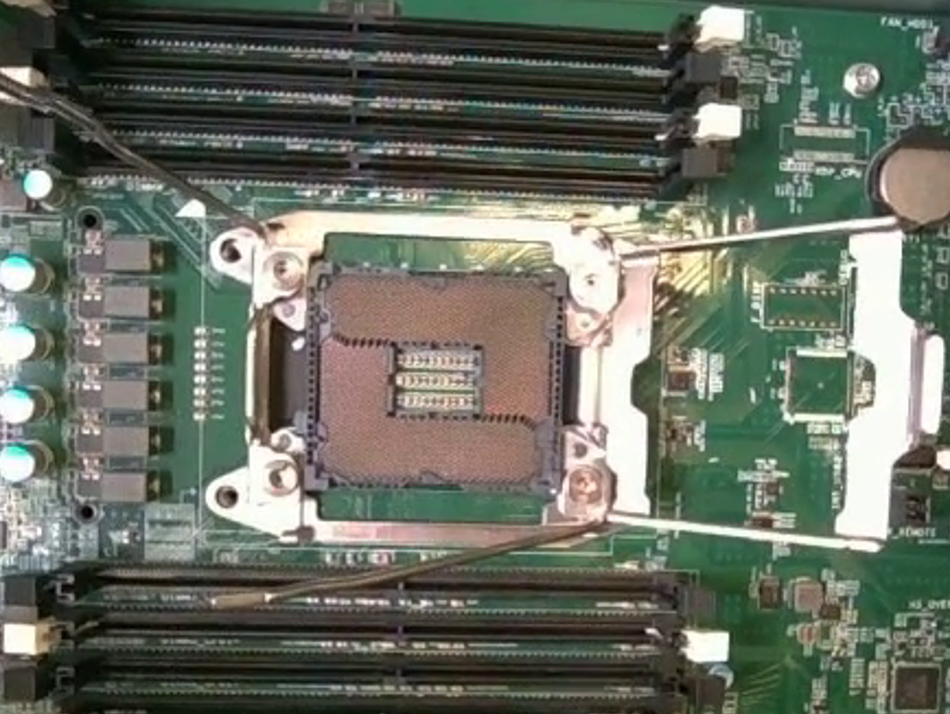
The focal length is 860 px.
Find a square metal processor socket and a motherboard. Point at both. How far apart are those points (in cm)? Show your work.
Square metal processor socket: at (432, 364), depth ≈ 20.1 cm
Motherboard: at (635, 281), depth ≈ 19.3 cm
Difference in the image plane ≈ 4.9 cm
Depth difference = 20.1 − 19.3 = 0.8 cm
Straight-line distance = √(difference in the image plane² + depth difference²) = √(4.9² + 0.8²) = 5.0 cm
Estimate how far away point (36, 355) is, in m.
0.192
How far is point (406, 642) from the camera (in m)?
0.204
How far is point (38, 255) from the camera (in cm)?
19.6
